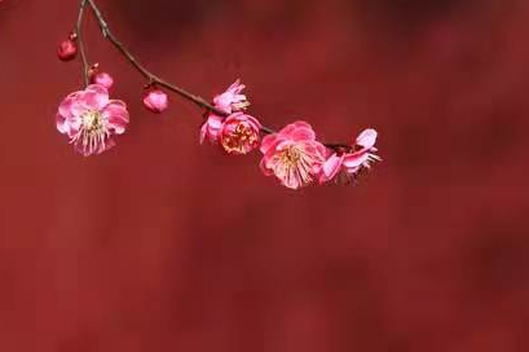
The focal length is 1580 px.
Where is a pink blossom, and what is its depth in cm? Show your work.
Location: (92, 119)
Edges: (56, 115), (127, 123)
Span in the image = √((127 − 56)² + (123 − 115)²) = 71 px
Actual span ≈ 2.5 cm
Depth = focal length × actual span ÷ span in the image = 1580 × 2.5 ÷ 71 = 55.6 cm
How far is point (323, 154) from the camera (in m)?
0.564
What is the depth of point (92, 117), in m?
0.551
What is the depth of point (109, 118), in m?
0.553
